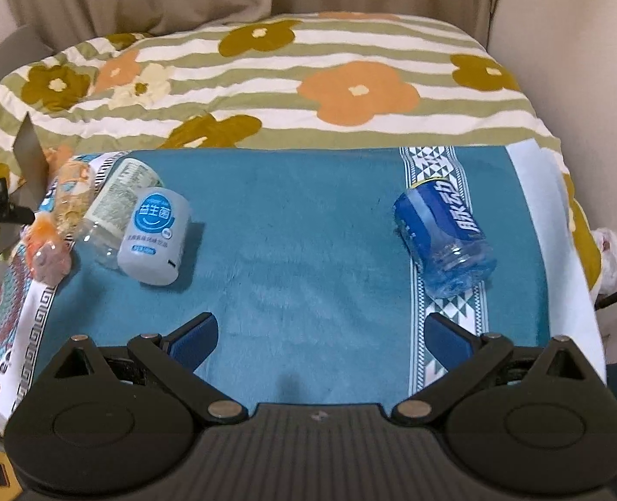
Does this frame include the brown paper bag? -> No
how far away is the blue cup at [443, 232] from the camera in this shot
I need it in cm. It may not be in the frame, in which case answer "missing". -> 22.8 cm
the surface at [507, 315] further from lens than the surface at [547, 108] -> No
Find a teal cloth. Give the pixel, then the depth in cm. It may not be in the frame, in which case answer "missing". -> [305, 242], 30.1 cm
Along the viewing direction, how far away is the surface at [134, 18]? I need it in cm. -> 106.7 cm
